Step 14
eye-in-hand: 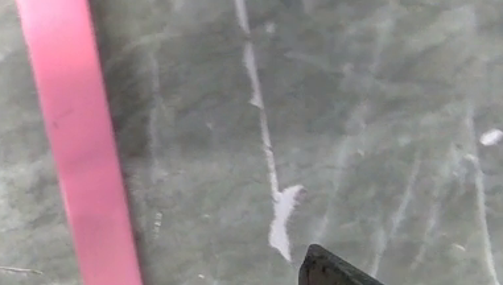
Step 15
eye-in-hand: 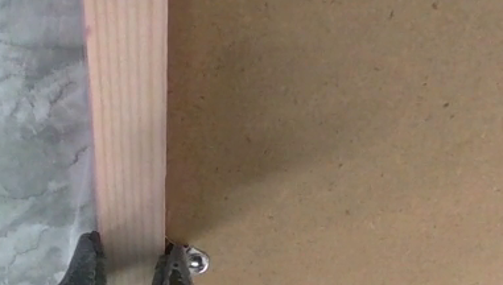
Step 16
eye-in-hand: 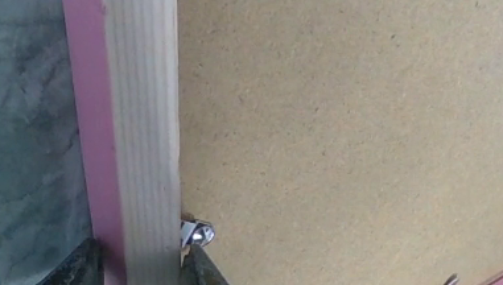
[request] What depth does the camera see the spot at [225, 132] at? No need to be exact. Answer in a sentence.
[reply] The camera is 150mm from the spot at [225, 132].
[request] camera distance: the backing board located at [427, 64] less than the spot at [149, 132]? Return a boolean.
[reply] False
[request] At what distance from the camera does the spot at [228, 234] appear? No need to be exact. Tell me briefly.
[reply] 169mm or so.
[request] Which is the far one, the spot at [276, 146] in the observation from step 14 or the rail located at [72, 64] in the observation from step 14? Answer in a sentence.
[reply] That would be the spot at [276, 146] in the observation from step 14.
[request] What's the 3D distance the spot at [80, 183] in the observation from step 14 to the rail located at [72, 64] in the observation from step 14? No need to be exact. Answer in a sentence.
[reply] It comes to 43mm.
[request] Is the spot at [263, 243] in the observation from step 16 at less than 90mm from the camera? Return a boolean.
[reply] False
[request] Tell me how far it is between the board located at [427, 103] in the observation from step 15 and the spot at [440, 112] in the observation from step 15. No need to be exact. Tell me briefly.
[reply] Straight line: 5mm.
